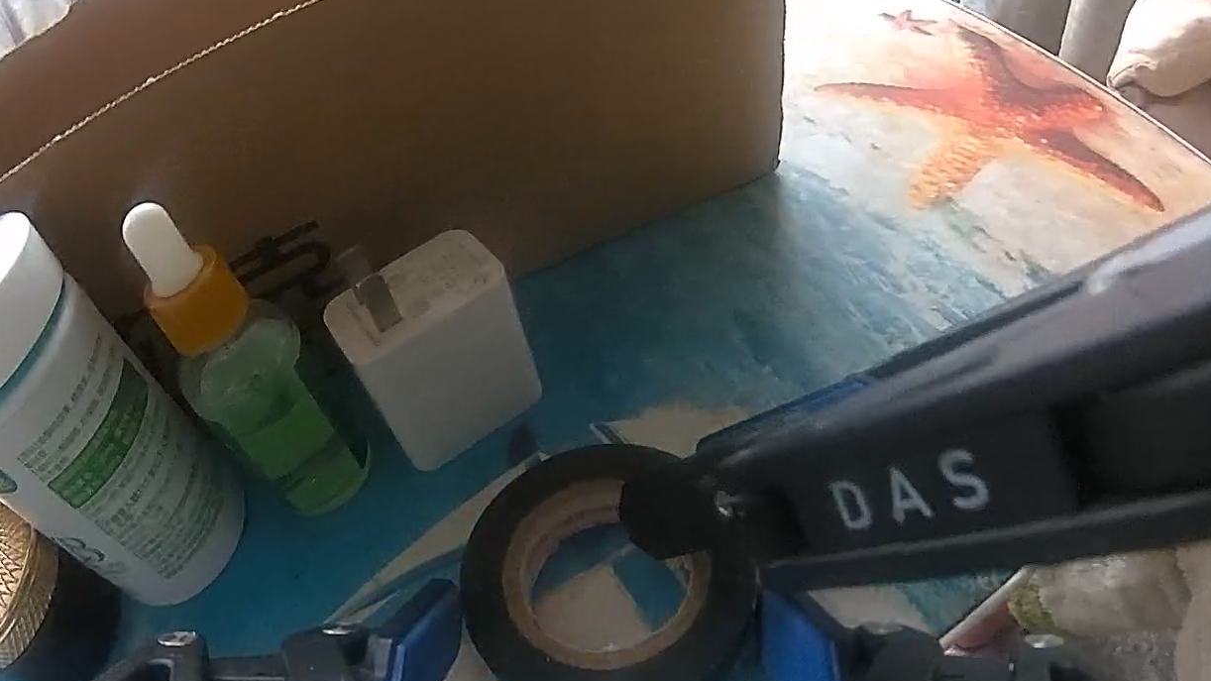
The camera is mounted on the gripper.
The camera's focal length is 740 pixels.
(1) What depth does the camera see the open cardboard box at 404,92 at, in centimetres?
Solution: 16.7 centimetres
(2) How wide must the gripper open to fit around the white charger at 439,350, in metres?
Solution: 0.041 metres
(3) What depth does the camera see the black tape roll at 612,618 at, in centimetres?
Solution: 16.0 centimetres
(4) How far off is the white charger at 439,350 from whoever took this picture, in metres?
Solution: 0.172 metres
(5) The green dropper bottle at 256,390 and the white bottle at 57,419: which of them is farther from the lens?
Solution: the green dropper bottle
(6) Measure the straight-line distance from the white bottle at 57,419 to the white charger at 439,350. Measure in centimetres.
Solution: 9.0 centimetres
